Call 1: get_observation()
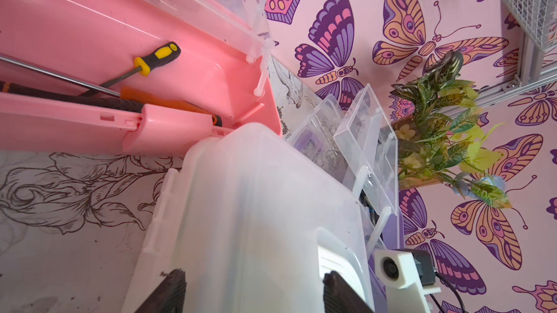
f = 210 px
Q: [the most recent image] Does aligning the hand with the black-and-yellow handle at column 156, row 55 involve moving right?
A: Nope.
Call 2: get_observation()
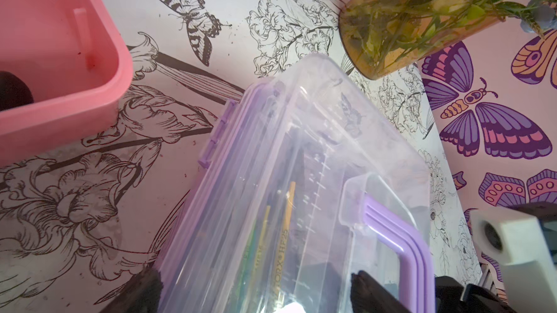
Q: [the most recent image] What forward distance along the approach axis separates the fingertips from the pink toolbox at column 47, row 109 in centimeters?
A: 3.4
